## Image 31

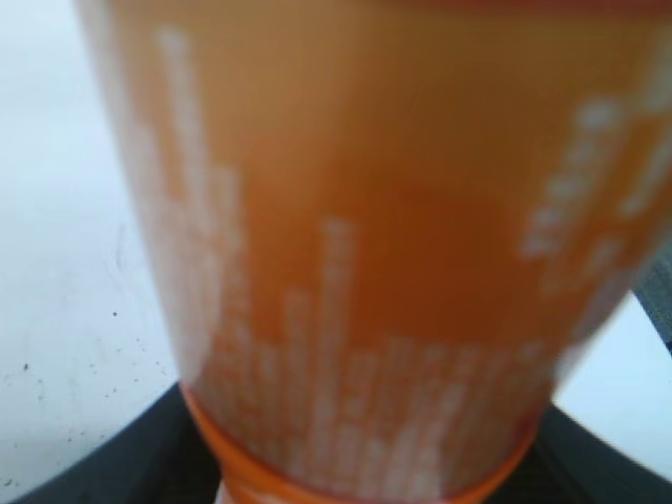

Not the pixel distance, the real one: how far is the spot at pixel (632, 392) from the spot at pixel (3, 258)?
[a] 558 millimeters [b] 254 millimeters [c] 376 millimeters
b

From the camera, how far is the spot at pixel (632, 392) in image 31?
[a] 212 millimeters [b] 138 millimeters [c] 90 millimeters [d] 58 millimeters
a

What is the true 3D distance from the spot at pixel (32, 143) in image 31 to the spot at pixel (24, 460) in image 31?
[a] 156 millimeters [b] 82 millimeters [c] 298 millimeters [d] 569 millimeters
a

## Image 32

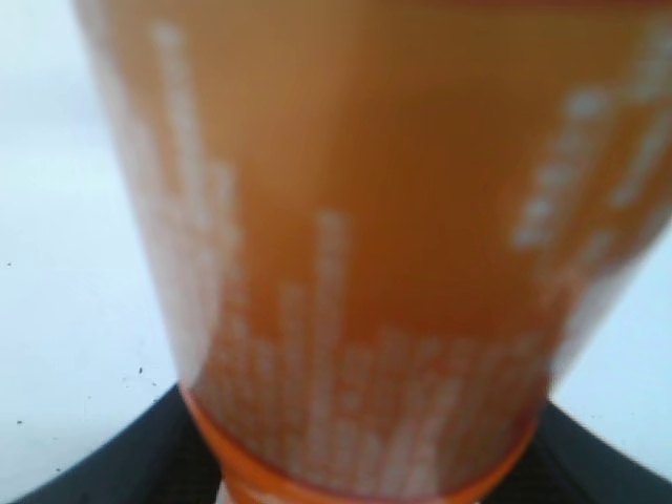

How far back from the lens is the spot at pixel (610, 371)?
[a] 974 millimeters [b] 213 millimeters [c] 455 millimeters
b

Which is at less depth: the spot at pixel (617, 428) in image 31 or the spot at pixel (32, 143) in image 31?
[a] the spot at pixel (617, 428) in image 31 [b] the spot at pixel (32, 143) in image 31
a

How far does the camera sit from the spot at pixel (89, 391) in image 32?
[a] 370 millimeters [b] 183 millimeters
b

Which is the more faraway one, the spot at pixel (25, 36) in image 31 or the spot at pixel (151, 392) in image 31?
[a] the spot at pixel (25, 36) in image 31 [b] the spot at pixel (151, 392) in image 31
a

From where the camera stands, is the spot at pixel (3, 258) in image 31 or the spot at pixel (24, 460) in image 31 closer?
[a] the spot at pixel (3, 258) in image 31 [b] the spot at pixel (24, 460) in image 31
b

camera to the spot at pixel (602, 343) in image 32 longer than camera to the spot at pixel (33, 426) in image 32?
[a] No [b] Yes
b

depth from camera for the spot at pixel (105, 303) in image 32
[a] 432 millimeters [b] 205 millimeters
b

